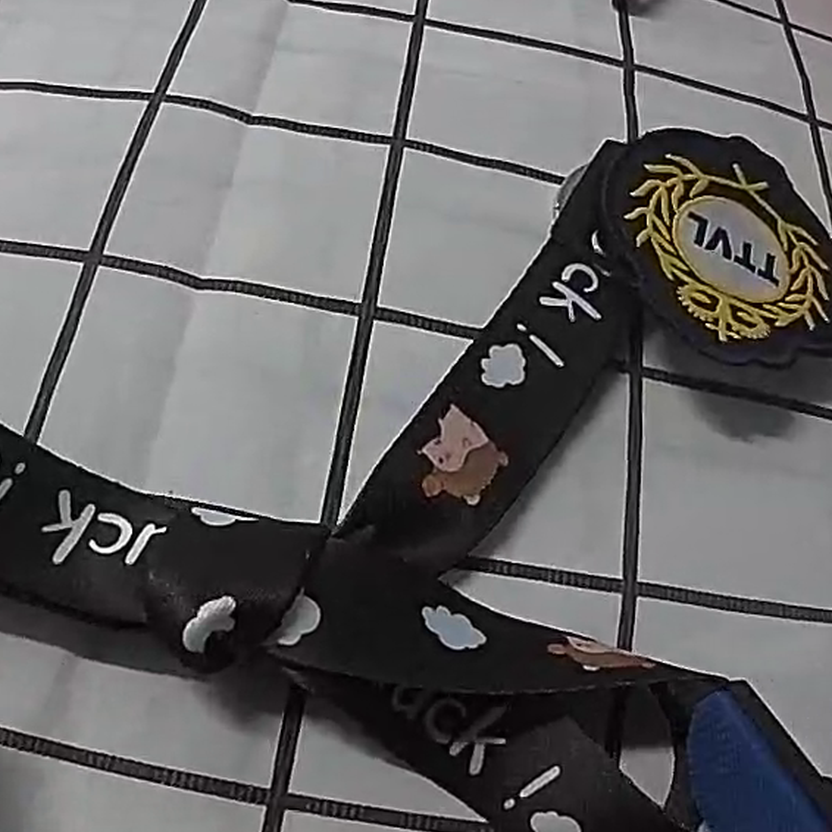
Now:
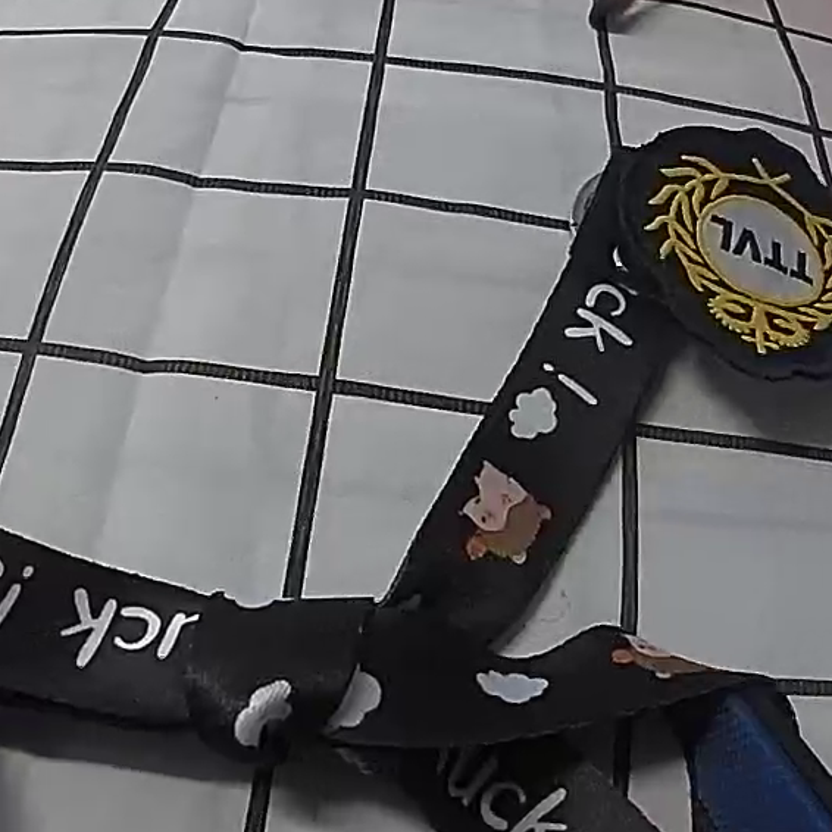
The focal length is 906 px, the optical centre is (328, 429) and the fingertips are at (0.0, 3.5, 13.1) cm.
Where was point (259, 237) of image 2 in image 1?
[308, 174]
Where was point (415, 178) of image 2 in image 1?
[450, 133]
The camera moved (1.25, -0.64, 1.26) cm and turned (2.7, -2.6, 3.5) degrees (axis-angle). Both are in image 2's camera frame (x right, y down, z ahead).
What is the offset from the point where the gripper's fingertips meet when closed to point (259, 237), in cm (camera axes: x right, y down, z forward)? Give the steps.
Same point in image 1: (308, 174)
Lens distortion: small
Corrected for the turn = (308, 174) rotated by (-2.7, 2.6, -3.5) degrees = (335, 220)
Shift in x = 335 - 259 = 76 px
Pixels from centre = 335 - 328 = 7 px
Depth = (focal length * move right - pixels from centre * move ahead) / shift = (906 * 1.25 - 7 * 1.26) / 76 = (1132.5 - 8.82) / 76 = 1123.68 / 76 = 14.8 cm
Right of the camera = (x - centre x) * depth / focal length = (259 - 328) * 14.8 / 906 = -1.1 cm
Down from the camera = (y - centre y) * depth / focal length = (237 - 429) * 14.8 / 906 = -3.1 cm
From the fingertips = (right, down, depth) - fingertips = (-1.1, -3.1, 14.8) - (0.0, 3.5, 13.1) = (-1.1, -6.6, 1.7) cm
Would closing now pinch that exact spot? no
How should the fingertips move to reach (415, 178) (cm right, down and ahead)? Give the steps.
Same point in image 1: (450, 133)
Lens distortion: small
Corrected for the turn = (450, 133) rotated by (-2.7, 2.6, -3.5) degrees = (473, 170)
Shift in x = 473 - 415 = 58 px
Pixels from centre = 473 - 328 = 145 px
Depth = (focal length * move right - pixels from centre * move ahead) / shift = (906 * 1.25 - 145 * 1.26) / 58 = (1132.5 - 182.7) / 58 = 949.8 / 58 = 16.4 cm
Right of the camera = (x - centre x) * depth / focal length = (415 - 328) * 16.4 / 906 = 1.6 cm
Down from the camera = (y - centre y) * depth / focal length = (178 - 429) * 16.4 / 906 = -4.5 cm
From the fingertips = (right, down, depth) - fingertips = (1.6, -4.5, 16.4) - (0.0, 3.5, 13.1) = (1.6, -8.0, 3.3) cm
Would closing now pinch that exact spot? no
